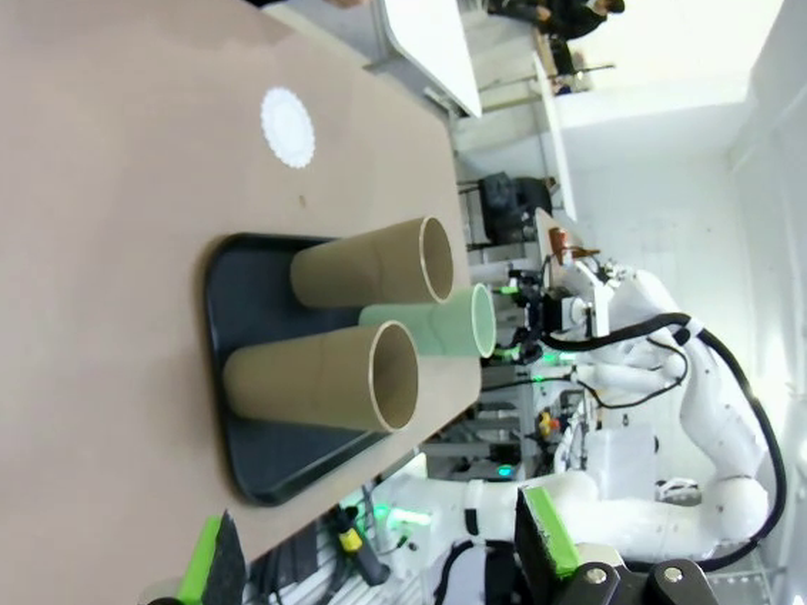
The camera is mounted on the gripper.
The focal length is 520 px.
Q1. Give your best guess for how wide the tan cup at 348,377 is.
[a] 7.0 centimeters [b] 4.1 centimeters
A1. [a] 7.0 centimeters

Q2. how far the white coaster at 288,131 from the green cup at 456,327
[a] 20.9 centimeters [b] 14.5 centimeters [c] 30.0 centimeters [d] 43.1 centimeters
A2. [c] 30.0 centimeters

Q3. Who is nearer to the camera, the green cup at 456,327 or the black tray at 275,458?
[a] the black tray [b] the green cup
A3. [a] the black tray

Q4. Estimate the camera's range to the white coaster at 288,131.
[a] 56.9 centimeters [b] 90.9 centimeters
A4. [a] 56.9 centimeters

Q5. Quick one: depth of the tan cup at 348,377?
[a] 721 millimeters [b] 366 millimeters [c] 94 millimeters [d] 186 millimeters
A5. [b] 366 millimeters

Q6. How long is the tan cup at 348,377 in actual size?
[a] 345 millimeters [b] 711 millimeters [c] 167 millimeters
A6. [c] 167 millimeters

